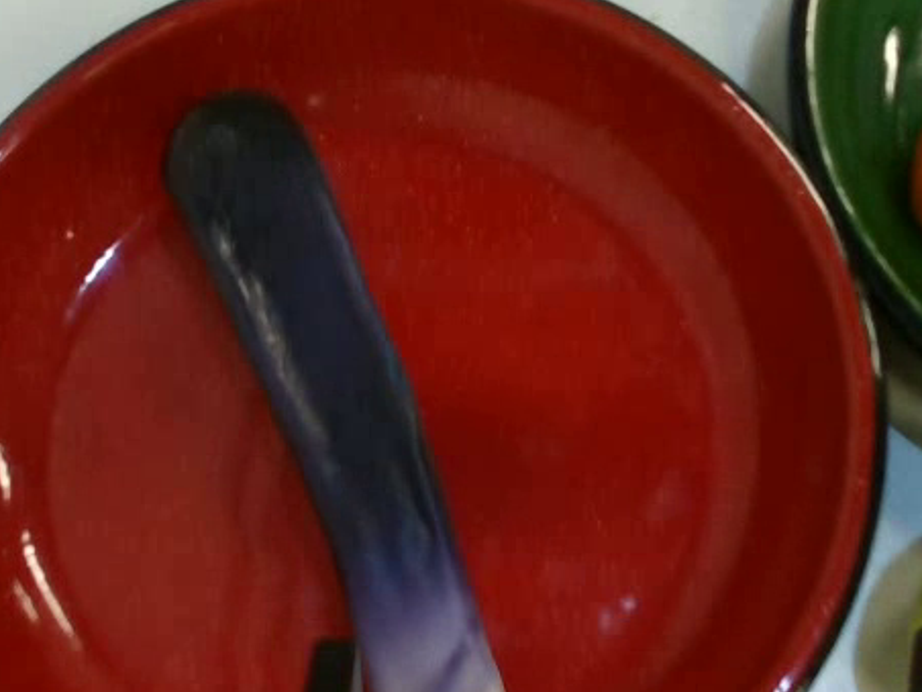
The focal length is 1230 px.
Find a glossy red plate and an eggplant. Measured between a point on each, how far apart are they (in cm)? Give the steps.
Glossy red plate: pixel (602, 266), depth ≈ 32.8 cm
Eggplant: pixel (245, 178), depth ≈ 30.1 cm
Offset across the image ≈ 9.3 cm
Depth offset = 32.8 - 30.1 = 2.7 cm
Straight-line distance = √(offset across the image² + depth offset²) = √(9.3² + 2.7²) = 9.7 cm
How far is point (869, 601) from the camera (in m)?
0.299
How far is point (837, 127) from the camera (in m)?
0.310
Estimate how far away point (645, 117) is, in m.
0.316
